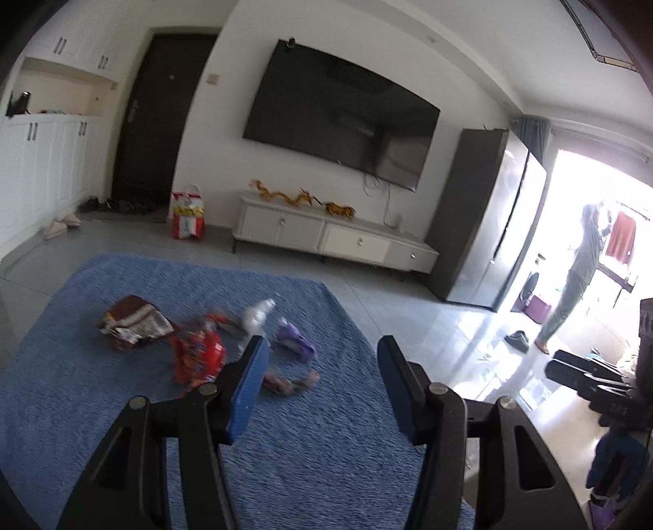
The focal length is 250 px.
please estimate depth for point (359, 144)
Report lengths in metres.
approx. 1.81 m
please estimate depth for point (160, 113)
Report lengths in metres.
approx. 1.72 m
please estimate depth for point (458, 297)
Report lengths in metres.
approx. 2.15 m
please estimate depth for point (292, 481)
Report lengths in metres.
approx. 0.19 m
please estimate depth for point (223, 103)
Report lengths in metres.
approx. 1.45 m
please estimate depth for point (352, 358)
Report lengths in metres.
approx. 0.40 m
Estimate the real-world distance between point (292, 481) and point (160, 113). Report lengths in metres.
approx. 2.87 m
